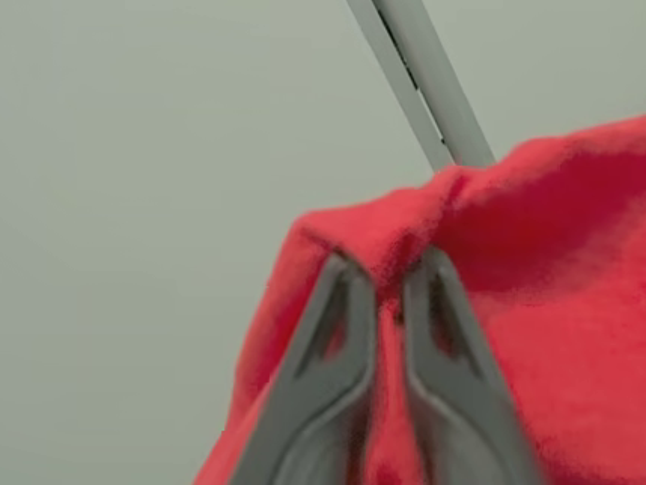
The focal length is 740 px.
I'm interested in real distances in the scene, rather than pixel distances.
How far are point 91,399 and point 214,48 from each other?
11.06 inches

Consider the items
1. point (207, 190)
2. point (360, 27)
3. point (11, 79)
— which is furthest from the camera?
point (360, 27)

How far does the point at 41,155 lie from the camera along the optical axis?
0.50 m

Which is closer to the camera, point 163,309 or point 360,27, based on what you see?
point 163,309

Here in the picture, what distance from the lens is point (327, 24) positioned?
2.132 feet

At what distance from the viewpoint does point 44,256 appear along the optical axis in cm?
50.2

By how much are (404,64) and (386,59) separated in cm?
2.7

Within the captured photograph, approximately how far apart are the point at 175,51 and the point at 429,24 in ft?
0.92

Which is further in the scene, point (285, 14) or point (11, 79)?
point (285, 14)

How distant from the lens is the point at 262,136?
1.989ft

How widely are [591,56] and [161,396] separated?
25.33 inches

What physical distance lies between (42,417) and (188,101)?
25.1cm

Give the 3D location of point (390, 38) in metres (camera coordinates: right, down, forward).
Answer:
(0.066, -0.197, 0.697)

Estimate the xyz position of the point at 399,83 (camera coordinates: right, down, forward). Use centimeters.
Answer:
(7.5, -15.4, 69.9)

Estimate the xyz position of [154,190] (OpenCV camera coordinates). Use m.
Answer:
(-0.124, -0.039, 0.551)

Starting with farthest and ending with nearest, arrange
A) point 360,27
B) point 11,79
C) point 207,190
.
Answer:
point 360,27
point 207,190
point 11,79

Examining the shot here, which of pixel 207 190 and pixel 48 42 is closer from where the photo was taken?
pixel 48 42

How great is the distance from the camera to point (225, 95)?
0.59 metres

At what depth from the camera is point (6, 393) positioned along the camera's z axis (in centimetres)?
48.6

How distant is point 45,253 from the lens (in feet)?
1.65

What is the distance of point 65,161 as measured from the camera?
1.679ft

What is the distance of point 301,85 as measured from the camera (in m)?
0.63

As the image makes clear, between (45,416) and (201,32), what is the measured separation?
30.5cm
